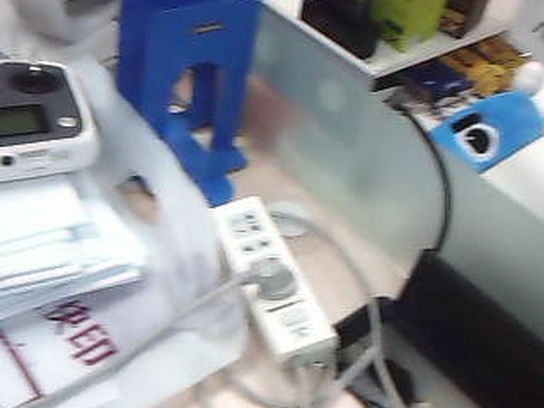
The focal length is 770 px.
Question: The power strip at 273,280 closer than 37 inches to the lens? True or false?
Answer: true

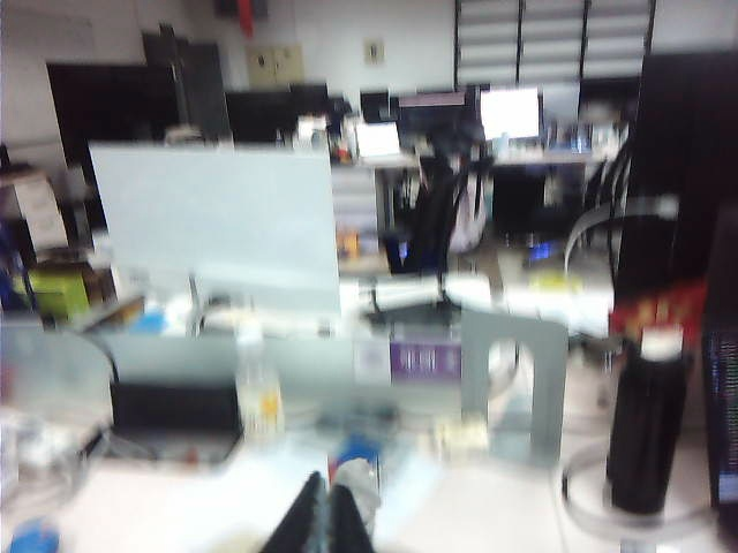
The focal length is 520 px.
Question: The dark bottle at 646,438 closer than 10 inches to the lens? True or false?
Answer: false

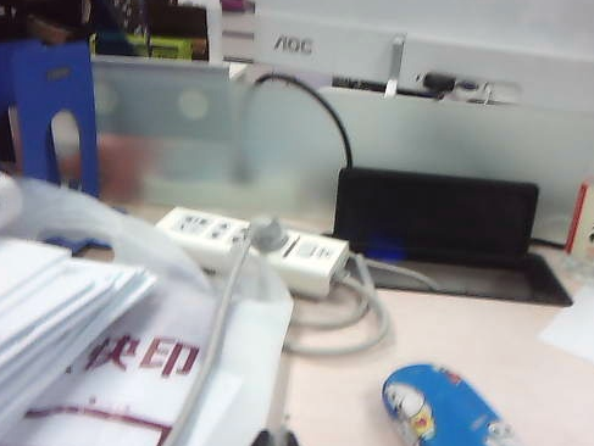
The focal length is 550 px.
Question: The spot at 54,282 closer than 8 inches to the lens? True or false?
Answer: false

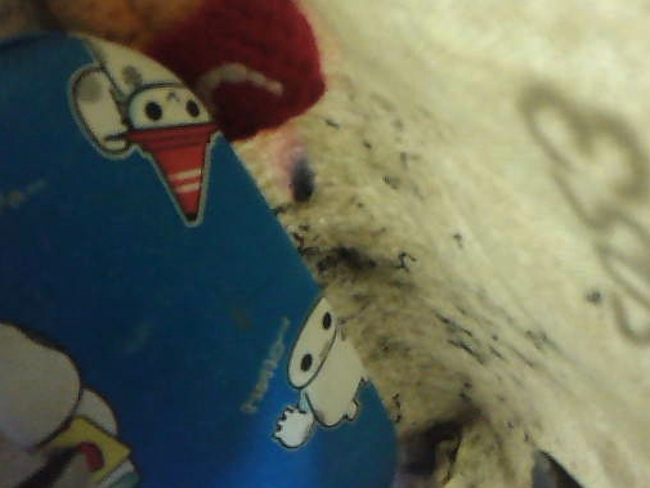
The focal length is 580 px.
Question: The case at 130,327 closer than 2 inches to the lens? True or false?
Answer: false

